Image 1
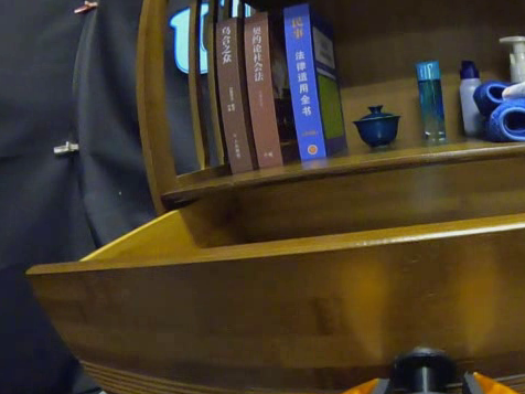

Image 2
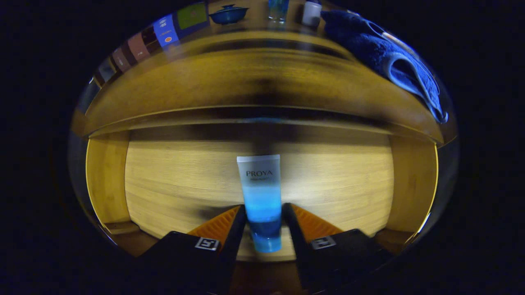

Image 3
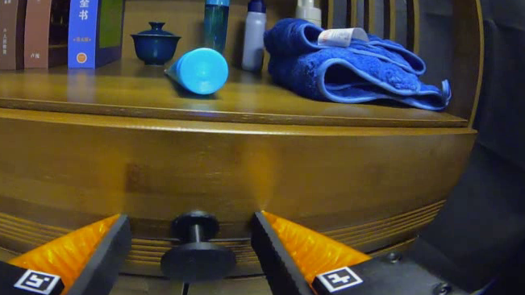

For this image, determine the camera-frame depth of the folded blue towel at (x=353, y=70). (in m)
0.204
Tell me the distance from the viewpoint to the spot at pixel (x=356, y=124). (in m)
0.168
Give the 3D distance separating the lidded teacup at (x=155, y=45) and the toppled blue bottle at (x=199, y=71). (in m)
0.218
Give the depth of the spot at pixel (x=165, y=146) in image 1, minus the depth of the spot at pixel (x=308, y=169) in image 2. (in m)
0.253
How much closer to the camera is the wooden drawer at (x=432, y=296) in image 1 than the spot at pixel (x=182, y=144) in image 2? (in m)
0.043
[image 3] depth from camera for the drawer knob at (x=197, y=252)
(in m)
0.117
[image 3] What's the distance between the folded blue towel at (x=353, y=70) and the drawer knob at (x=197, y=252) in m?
0.188
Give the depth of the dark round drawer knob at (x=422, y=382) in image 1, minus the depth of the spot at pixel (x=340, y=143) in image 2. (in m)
-0.052
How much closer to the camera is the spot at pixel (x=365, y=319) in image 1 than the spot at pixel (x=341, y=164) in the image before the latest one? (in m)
0.027
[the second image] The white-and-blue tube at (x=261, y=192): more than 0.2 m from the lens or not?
no
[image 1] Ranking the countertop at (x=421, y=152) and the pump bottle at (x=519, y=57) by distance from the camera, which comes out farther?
pump bottle
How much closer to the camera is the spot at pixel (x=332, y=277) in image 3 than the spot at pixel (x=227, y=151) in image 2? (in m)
0.082
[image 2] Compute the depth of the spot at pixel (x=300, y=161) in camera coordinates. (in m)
0.161
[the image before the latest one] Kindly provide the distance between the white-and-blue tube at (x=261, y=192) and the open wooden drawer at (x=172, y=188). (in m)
0.128
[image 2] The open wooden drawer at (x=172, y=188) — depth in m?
0.149
